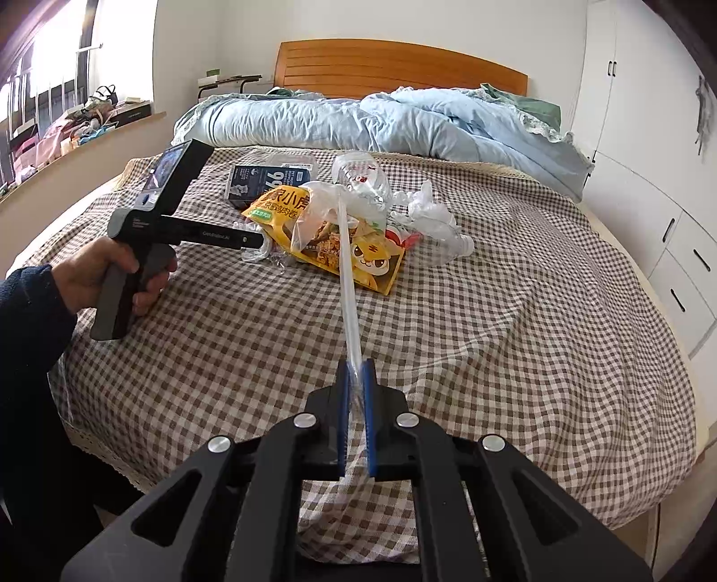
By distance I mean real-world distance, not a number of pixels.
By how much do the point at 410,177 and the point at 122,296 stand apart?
1.962 feet

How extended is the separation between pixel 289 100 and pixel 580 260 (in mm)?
959

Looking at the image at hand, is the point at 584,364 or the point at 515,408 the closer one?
the point at 515,408

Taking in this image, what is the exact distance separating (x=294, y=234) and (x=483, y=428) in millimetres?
279

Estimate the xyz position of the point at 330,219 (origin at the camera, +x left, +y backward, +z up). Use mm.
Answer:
(31, -308, 89)

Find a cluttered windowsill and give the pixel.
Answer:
[89,121]

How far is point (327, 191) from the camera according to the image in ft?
1.016

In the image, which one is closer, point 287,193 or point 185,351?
point 185,351

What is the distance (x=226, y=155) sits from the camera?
66.3 centimetres

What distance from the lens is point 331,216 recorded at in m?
0.308

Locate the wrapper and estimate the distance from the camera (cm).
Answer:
(322, 233), 31.4 cm

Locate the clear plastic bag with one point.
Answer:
[347, 268]

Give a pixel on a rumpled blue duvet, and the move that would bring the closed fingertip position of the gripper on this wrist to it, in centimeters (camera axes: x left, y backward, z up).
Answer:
[358, 121], offset (-0.4, -54.5, 53.7)

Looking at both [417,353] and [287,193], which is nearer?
[417,353]

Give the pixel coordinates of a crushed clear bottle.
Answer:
[430, 224]

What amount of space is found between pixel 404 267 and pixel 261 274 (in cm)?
17.7

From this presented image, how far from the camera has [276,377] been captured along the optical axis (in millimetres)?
212

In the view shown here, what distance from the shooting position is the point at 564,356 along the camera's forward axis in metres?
0.245

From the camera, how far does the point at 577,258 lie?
16.99 inches

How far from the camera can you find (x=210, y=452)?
2.50 inches

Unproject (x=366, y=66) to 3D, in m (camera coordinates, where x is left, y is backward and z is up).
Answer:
(-0.064, -1.369, 1.545)

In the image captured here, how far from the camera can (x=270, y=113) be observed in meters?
0.721
